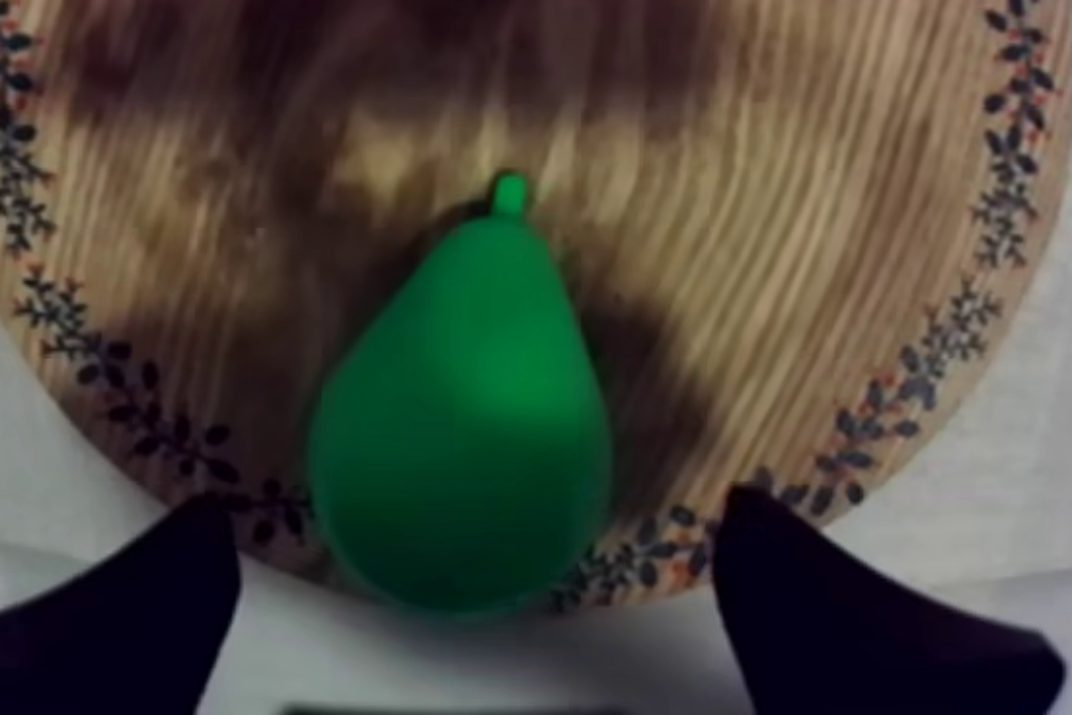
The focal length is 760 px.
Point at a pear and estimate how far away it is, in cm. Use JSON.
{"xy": [460, 439], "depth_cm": 13.5}
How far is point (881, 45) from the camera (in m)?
0.16
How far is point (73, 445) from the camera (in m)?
0.19
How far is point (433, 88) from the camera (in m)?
0.16
